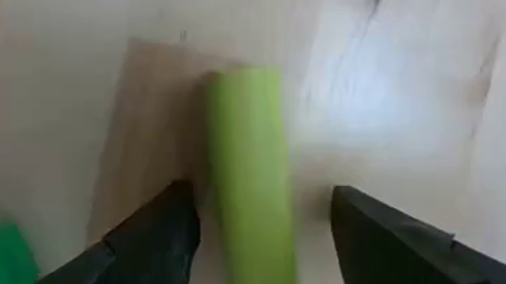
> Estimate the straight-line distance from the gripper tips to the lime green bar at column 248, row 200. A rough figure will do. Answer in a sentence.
The gap from the gripper tips to the lime green bar at column 248, row 200 is around 2 cm.
